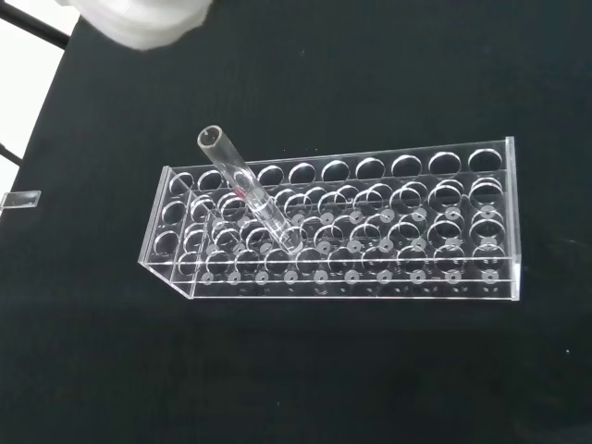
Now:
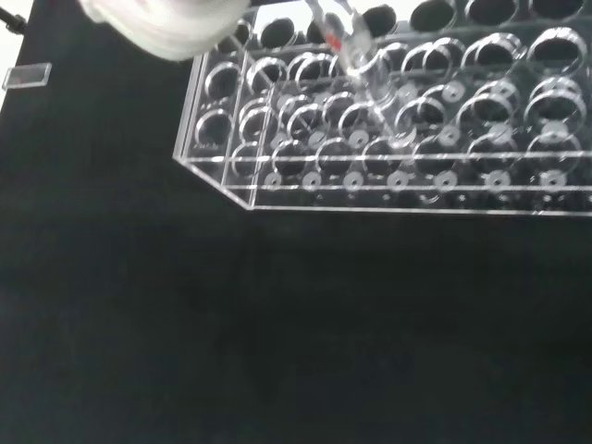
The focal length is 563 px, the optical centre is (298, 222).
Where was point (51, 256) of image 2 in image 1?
[34, 337]
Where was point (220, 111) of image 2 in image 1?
[171, 231]
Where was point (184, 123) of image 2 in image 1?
[147, 239]
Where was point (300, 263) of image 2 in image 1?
[224, 335]
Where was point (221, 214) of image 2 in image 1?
[169, 302]
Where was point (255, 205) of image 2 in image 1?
[194, 296]
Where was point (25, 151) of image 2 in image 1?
[16, 257]
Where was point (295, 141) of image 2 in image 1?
[222, 251]
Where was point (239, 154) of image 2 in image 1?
[183, 260]
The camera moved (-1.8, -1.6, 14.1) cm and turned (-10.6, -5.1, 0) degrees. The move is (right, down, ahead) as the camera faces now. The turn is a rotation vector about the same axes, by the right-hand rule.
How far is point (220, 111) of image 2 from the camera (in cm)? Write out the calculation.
Match in image 1: (171, 231)
Lens distortion: small
Without the rotation = (171, 231) rotated by (10.6, 5.1, 0) degrees = (221, 127)
Parallax in y = 127 - 111 = 16 px
Pixels from centre = 127 - 222 = -95 px
Depth = (focal length * move down - pixels from centre * move ahead) / parallax = (563 * (-1.6) - (-95) * 14.1) / 16 = (-900.8 - (-1339.5)) / 16 = 438.7 / 16 = 27.4 cm
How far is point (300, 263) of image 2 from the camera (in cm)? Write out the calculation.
Match in image 1: (224, 335)
Lens distortion: small
Without the rotation = (224, 335) rotated by (10.6, 5.1, 0) degrees = (276, 229)
Parallax in y = 229 - 263 = -34 px
Pixels from centre = 229 - 222 = 7 px
Depth = (focal length * move down - pixels from centre * move ahead) / parallax = (563 * (-1.6) - 7 * 14.1) / (-34) = (-900.8 - 98.7) / (-34) = -999.5 / (-34) = 29.4 cm
